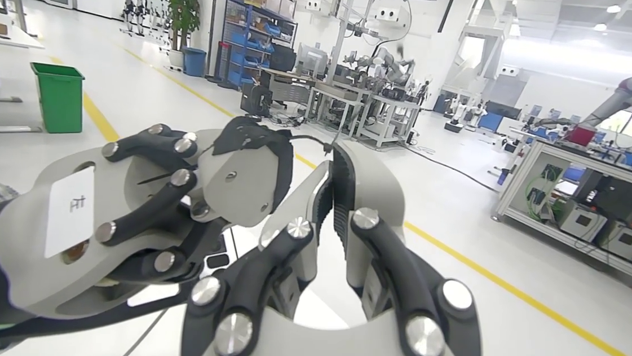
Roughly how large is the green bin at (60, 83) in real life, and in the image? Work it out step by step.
Actual size ≈ 53.1 cm
Edges: (57, 65), (57, 132)
Apparent size = 132 − 65 = 67 px
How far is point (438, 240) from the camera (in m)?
2.061
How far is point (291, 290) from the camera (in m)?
0.081
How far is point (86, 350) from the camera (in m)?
0.314
